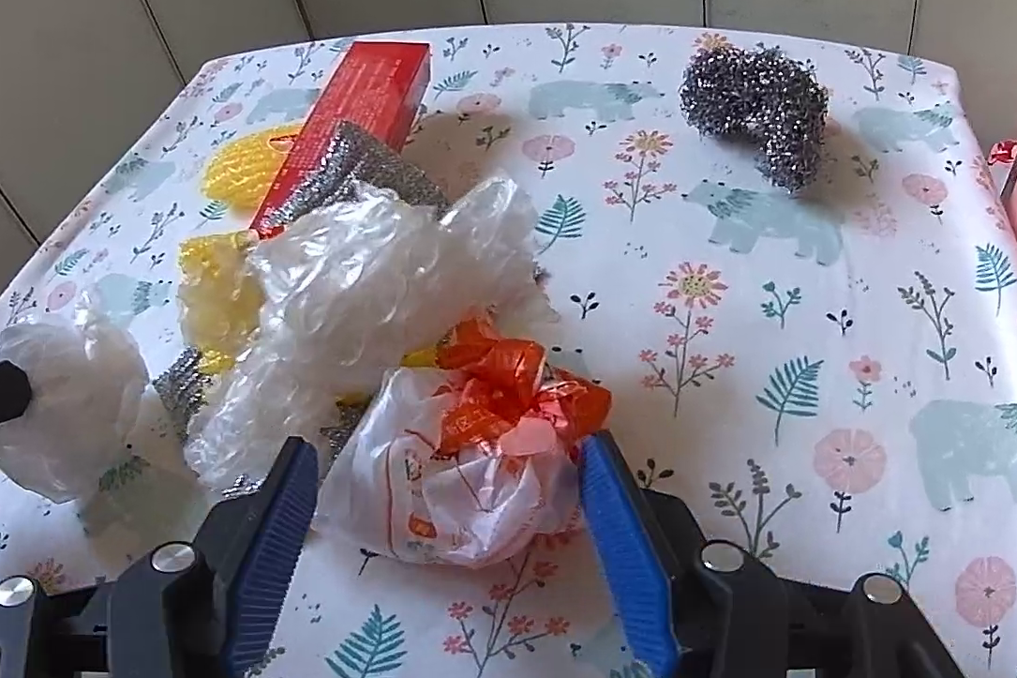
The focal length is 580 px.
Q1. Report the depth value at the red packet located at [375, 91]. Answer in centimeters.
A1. From the look of it, the red packet located at [375, 91] is 24 cm from the camera.

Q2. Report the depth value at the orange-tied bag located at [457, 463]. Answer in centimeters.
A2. From the look of it, the orange-tied bag located at [457, 463] is 12 cm from the camera.

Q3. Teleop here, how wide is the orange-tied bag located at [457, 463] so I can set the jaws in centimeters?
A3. Width-wise, the orange-tied bag located at [457, 463] comes in at 5 cm.

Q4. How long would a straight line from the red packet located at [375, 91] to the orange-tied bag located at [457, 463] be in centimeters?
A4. From the red packet located at [375, 91] to the orange-tied bag located at [457, 463] it is 18 cm.

